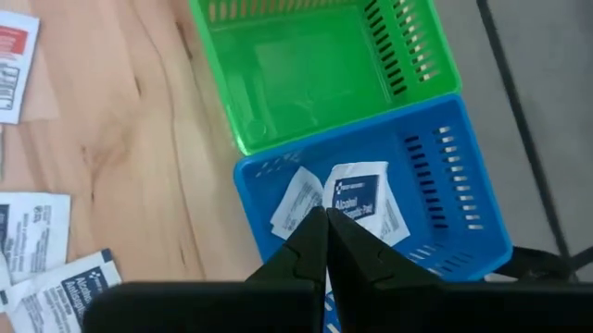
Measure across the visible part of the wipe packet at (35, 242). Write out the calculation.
Physical size ≈ 4.4 cm
Endpoints: (35, 192), (35, 274)
Size in the image = 274 − 192 = 82 px
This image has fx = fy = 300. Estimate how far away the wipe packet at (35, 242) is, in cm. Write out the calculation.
Distance from the camera = focal length × physical size ÷ size in the image = 300 × 4.4 ÷ 82 = 16.1 cm
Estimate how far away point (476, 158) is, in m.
0.194
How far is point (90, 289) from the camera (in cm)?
16.7
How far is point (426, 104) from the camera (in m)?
0.184
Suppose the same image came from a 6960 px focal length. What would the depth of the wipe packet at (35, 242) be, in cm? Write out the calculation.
Distance from the camera = focal length × physical size ÷ size in the image = 6960 × 4.4 ÷ 82 = 373.5 cm
